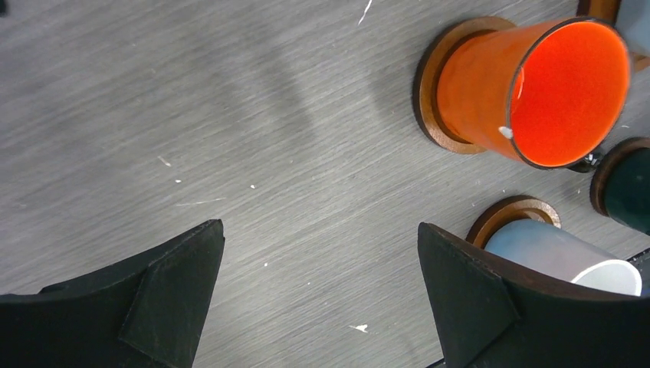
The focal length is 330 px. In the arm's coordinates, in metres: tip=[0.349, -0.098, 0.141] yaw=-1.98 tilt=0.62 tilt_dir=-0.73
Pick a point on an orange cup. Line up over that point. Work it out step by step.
Orange cup: pixel (533, 83)
Where the gripper would land: (286, 165)
Offset right in the image ≈ 0.185 m
Offset up in the image ≈ 0.063 m
Image right, in the arm's axes = (cos(yaw), sin(yaw)) = (cos(-1.98), sin(-1.98)) = (-0.398, -0.917)
Image up, in the arm's axes = (-sin(yaw), cos(yaw)) = (0.917, -0.398)
Move = offset right · image right + offset up · image up = 0.185 · (-0.398, -0.917) + 0.063 · (0.917, -0.398) = (-0.016, -0.195) m
New position = tip + move = (0.349, -0.098) + (-0.016, -0.195) = (0.333, -0.293) m
Distance to move = √((-0.016)² + (-0.195)²) = 0.196 m
Already lined up (within 0.02 m)? 0.196 ≥ 0.02, so no
